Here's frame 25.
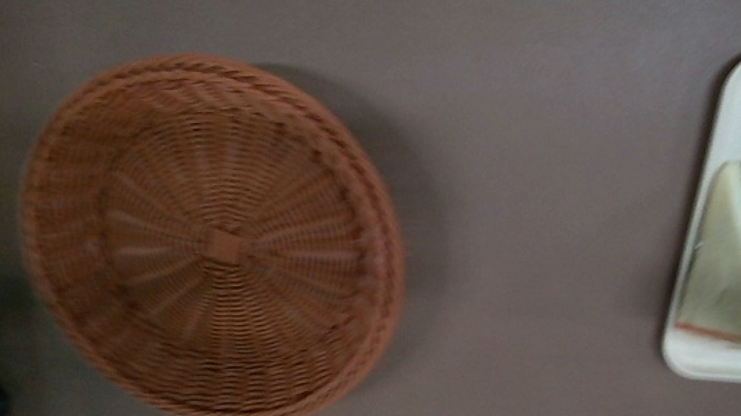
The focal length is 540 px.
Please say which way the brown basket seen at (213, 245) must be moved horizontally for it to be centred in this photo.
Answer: right
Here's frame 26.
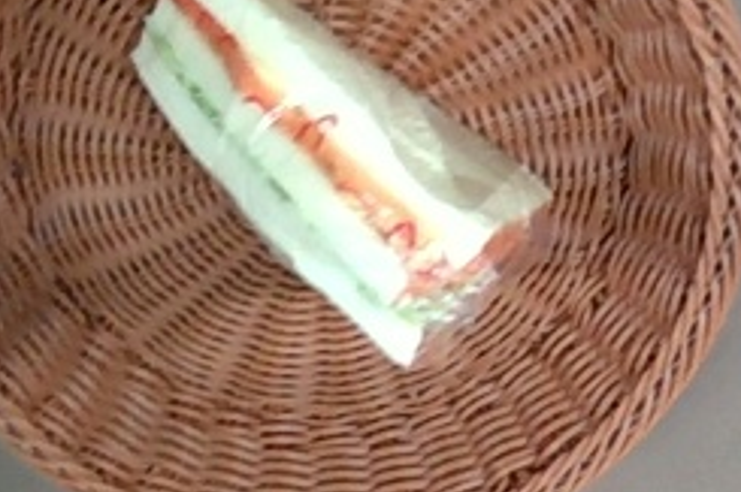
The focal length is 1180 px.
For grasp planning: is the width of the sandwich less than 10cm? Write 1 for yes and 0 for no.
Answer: 1
